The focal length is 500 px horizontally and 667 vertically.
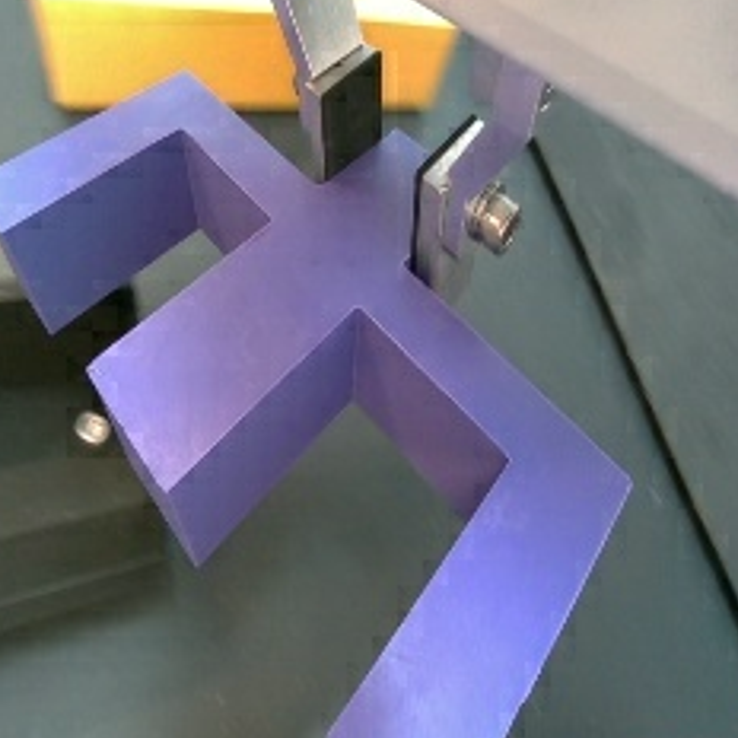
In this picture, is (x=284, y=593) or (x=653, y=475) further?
(x=653, y=475)

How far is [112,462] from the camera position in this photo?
0.20 metres

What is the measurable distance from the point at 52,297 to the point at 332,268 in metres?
0.08

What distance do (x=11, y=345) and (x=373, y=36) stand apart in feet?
0.74

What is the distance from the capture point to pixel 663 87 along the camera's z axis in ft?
0.20

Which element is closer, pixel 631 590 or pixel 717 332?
pixel 631 590

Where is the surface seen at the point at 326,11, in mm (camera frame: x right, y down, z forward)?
(-11, -69, 125)

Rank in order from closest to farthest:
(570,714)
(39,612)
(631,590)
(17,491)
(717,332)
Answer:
1. (39,612)
2. (17,491)
3. (570,714)
4. (631,590)
5. (717,332)

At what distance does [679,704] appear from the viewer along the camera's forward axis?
9.44 inches

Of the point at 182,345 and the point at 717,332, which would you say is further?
the point at 717,332

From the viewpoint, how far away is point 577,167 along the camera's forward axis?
340mm

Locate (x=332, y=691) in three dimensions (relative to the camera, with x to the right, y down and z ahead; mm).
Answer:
(-15, 97, 199)

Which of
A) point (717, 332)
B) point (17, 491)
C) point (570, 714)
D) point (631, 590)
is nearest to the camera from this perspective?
point (17, 491)

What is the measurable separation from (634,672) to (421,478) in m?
0.12

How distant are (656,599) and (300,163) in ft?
0.88

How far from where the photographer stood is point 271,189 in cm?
13.8

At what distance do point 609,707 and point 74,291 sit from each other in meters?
0.25

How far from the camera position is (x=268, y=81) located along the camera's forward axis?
0.29m

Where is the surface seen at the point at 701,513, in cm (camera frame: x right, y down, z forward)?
(18.4, 6.0, 27.5)

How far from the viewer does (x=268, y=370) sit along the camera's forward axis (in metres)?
0.11

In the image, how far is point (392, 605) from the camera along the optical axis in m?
0.22

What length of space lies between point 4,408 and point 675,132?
0.23m

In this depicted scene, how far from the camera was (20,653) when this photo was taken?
0.573 feet
